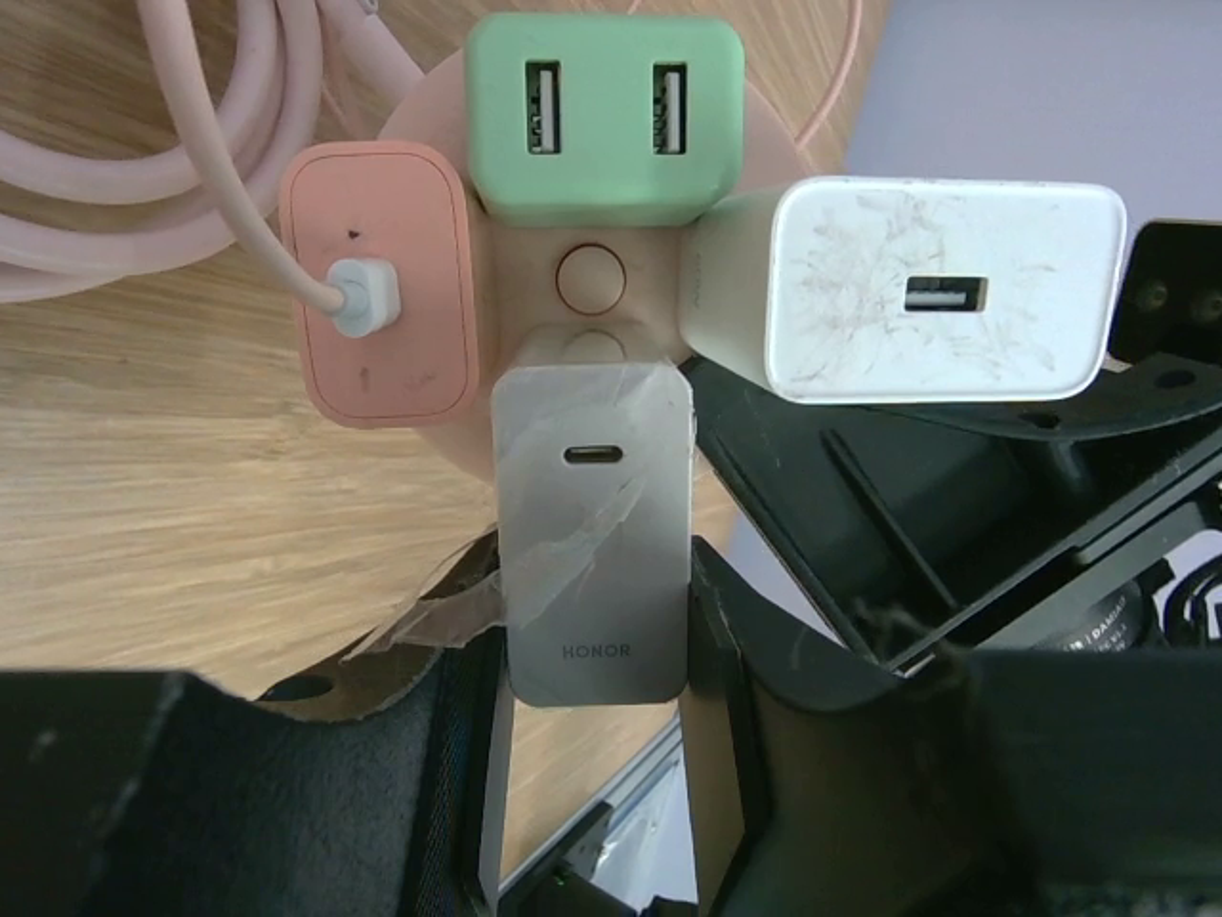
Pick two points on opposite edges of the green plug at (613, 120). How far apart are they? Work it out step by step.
True size ≈ 3.6 cm
Opposite edges: (468, 120), (743, 120)
Apparent size = 743 - 468 = 275 px
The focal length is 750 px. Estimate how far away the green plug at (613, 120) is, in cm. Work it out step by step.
Depth = focal length × true size / apparent size = 750 × 3.6 / 275 = 9.8 cm
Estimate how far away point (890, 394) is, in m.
0.098
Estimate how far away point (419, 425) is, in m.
0.113
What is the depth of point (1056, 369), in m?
0.097
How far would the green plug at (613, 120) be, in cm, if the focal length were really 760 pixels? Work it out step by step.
Depth = focal length × true size / apparent size = 760 × 3.6 / 275 = 9.9 cm
